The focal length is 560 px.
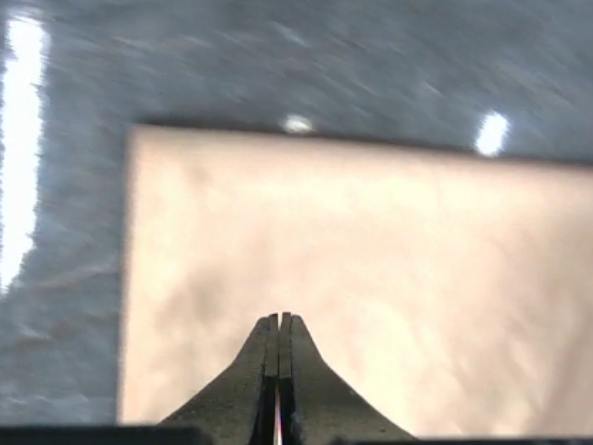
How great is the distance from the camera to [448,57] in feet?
0.738

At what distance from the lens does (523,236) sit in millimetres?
266

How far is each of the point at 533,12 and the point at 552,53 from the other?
0.065ft

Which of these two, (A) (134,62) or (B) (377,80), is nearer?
(A) (134,62)

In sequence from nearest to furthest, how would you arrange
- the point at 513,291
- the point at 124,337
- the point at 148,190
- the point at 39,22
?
the point at 39,22, the point at 148,190, the point at 124,337, the point at 513,291

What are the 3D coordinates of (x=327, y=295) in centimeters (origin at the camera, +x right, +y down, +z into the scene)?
(1.4, 3.3, 25.2)

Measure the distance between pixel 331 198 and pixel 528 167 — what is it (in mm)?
92

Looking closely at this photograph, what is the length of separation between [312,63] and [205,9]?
0.142 ft

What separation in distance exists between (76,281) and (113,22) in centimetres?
10.0

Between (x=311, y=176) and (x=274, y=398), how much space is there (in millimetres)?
147

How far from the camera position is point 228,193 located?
0.733ft

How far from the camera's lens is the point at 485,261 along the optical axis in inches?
10.49

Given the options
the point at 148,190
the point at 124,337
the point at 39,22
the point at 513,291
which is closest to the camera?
the point at 39,22

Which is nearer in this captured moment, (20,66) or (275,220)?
(20,66)

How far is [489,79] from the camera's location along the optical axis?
0.763 feet

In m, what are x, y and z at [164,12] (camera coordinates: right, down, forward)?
(-0.045, -0.072, 0.194)

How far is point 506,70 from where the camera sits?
233 millimetres

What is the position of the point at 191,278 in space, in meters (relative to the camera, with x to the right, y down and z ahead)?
(-0.044, 0.024, 0.233)

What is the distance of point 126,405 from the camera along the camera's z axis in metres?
0.249

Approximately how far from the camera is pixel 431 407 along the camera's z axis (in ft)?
0.965

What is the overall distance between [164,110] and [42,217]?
0.203 ft

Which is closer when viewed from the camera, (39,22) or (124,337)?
(39,22)

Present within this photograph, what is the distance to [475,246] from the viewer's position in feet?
0.859
